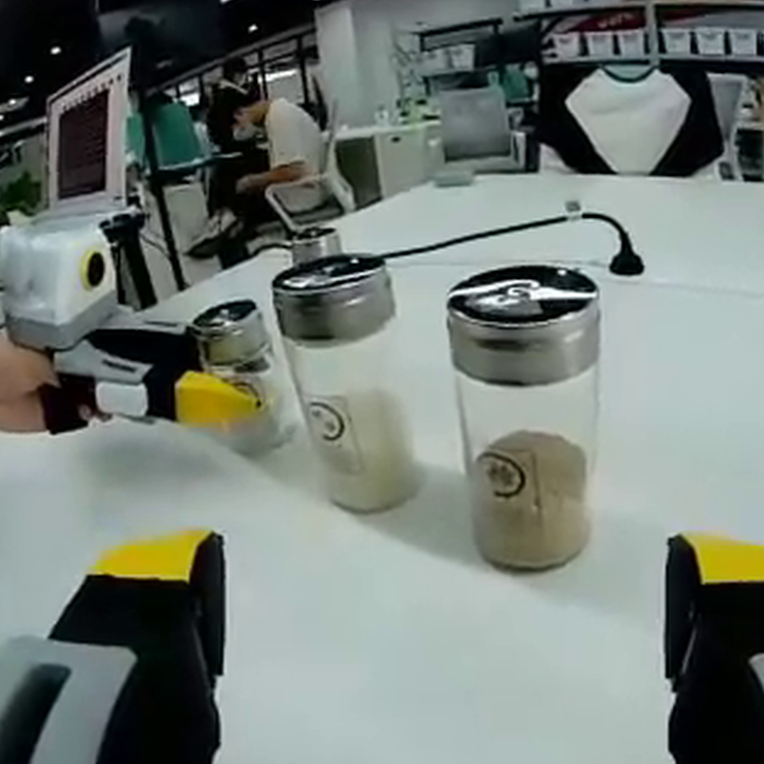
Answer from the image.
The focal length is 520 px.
Q: Which is further into the scene, the bottle at (x=234, y=340) or the shiny metal shaker lid at (x=524, y=323)?
A: bottle
Q: Does the shiny metal shaker lid at (x=524, y=323) fit in 30 millimetres of space side to side?
A: No
